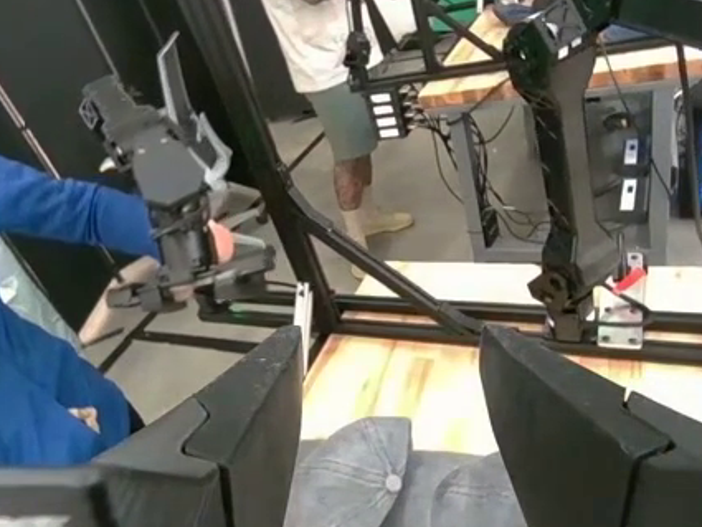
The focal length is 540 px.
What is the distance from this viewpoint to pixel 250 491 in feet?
0.222

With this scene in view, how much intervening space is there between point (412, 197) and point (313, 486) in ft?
8.019

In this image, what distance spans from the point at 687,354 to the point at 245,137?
0.603m

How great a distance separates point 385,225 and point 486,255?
29.22 inches

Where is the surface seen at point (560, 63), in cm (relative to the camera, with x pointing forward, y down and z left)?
(48.7, -18.3, -19.2)

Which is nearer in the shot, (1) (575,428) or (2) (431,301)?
(1) (575,428)

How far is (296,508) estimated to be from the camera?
56.6 cm

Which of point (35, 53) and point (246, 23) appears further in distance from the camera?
point (246, 23)

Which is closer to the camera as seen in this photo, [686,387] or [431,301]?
[686,387]

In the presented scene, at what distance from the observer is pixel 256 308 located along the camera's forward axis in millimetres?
991

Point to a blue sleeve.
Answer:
(50, 208)

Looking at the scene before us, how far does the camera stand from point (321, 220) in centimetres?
74.8

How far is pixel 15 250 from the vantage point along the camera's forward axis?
2317mm

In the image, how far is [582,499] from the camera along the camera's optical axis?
0.235ft

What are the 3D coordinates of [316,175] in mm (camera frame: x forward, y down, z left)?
(3456, -563, 222)

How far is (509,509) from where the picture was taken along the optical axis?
1.509ft

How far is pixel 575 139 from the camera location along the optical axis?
541mm

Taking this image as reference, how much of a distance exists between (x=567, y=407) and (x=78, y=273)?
2996 millimetres
